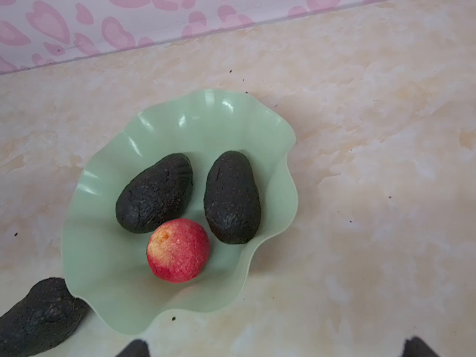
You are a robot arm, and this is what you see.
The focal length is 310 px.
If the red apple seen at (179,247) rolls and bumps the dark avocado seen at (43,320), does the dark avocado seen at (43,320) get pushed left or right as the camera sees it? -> Left.
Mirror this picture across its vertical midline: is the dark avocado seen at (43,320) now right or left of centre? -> Right.
